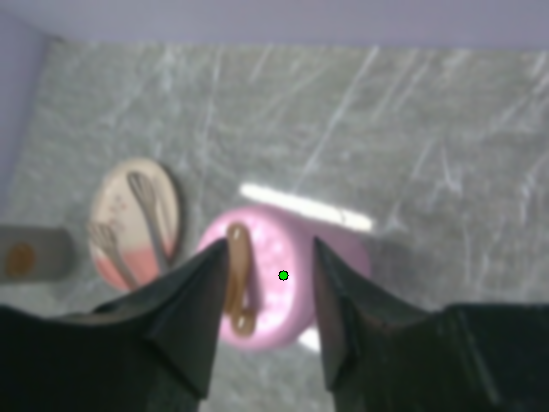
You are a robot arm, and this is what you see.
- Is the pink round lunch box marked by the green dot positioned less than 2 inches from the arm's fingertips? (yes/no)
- No.
